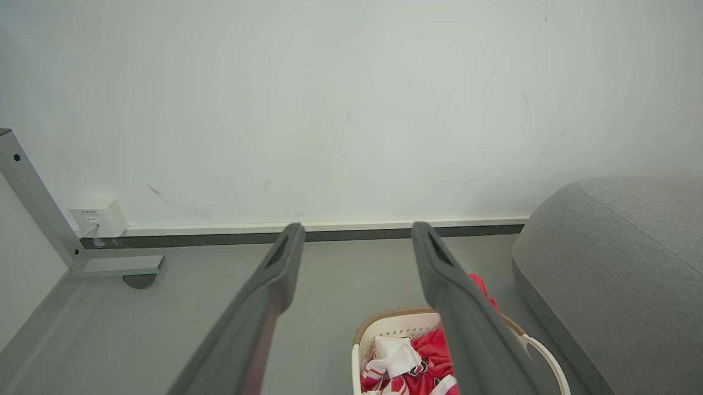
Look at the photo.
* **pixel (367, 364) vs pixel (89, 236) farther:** Pixel (89, 236)
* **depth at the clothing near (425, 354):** 445 millimeters
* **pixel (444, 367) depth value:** 416 millimeters
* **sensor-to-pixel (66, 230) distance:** 540 millimeters
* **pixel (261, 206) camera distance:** 732 millimeters
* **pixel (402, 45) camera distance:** 554 millimeters
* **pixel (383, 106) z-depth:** 622 millimeters
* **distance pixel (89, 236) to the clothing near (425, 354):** 835 millimeters
